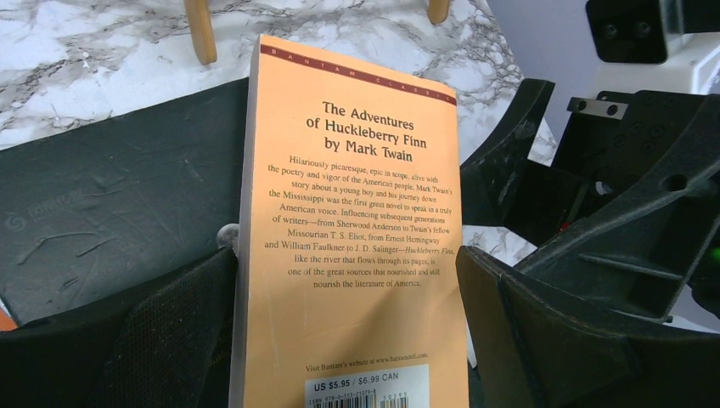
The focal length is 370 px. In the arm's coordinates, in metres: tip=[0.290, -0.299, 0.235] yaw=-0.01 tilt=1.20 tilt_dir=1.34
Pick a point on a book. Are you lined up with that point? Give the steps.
Book: pixel (348, 331)
Spot straight below the gripper: (343, 254)
Gap right in the image ≈ 0.004 m
Gap up in the image ≈ -0.030 m
Image right, in the arm's axes = (cos(yaw), sin(yaw)) = (cos(-0.01), sin(-0.01)) = (1.000, -0.010)
Image up, in the arm's axes = (-sin(yaw), cos(yaw)) = (0.010, 1.000)
Move = gap right × image right + gap up × image up = 0.004 × (1.000, -0.010) + (-0.030) × (0.010, 1.000) = (0.004, -0.030) m
Goal = tip + move = (0.290, -0.299) + (0.004, -0.030) = (0.294, -0.329) m
Distance to move = √(0.004² + (-0.030)²) = 0.030 m
Lined up (within 0.02 m)? 0.030 ≥ 0.02, so no
